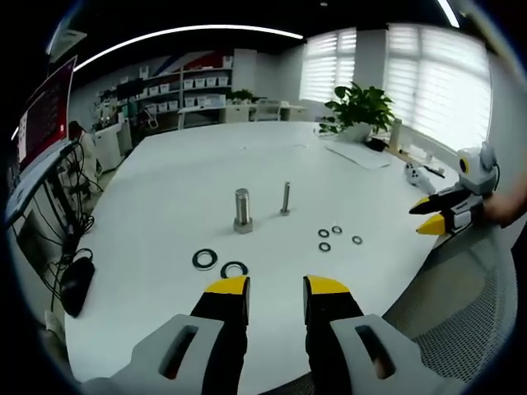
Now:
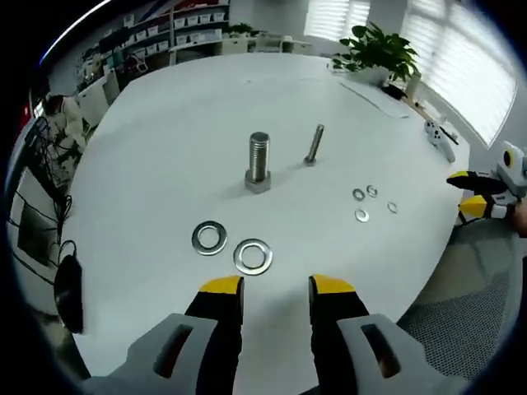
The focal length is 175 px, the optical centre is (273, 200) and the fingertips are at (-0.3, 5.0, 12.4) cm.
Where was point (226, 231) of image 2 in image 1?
[217, 256]
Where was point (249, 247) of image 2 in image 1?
[233, 267]
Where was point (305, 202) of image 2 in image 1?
[278, 239]
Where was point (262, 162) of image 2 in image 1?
[244, 210]
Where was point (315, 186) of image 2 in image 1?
[287, 228]
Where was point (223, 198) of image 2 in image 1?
[216, 235]
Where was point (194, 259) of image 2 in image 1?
[192, 273]
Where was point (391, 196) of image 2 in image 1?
[356, 231]
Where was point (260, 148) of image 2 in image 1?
[242, 199]
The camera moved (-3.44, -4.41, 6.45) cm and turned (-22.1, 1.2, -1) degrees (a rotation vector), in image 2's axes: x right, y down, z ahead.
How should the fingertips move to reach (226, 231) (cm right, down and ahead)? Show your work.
Match in image 1: (217, 256)
Lens distortion: too large to triangulate
Depth by eye ≈ 16.7 cm
Right of the camera ≈ -4.7 cm
Down from the camera ≈ 3.1 cm
From the fingertips = (right, down, depth) - fingertips = (-4.7, 3.1, 16.7) - (-0.3, 5.0, 12.4) = (-4.4, -1.9, 4.3) cm
Between the fingers? no
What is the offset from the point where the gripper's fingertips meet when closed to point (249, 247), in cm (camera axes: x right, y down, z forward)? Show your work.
Match in image 1: (233, 267)
Lens distortion: too large to triangulate
Depth by eye ≈ 16.1 cm
Right of the camera ≈ -2.2 cm
Down from the camera ≈ 4.5 cm
From the fingertips = (right, down, depth) - fingertips = (-2.2, 4.5, 16.1) - (-0.3, 5.0, 12.4) = (-1.9, -0.5, 3.7) cm
Between the fingers? no
